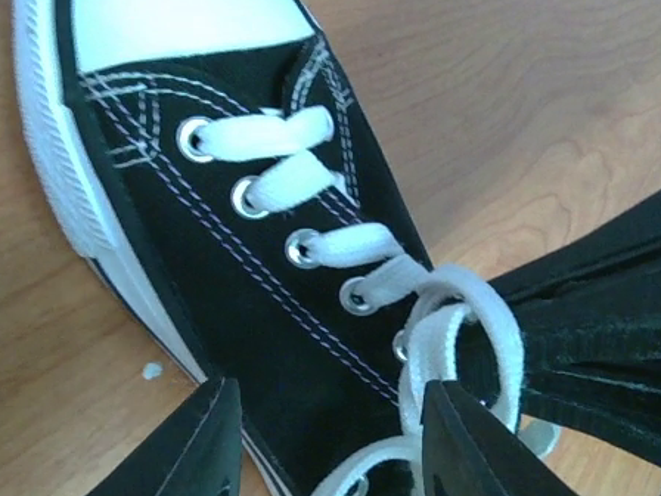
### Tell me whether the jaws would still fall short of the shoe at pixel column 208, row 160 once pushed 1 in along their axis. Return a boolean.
true

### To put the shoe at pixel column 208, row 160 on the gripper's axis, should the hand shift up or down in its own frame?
up

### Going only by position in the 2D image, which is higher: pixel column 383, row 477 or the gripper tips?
the gripper tips

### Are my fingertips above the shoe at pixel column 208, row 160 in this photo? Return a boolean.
false

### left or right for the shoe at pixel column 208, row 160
left

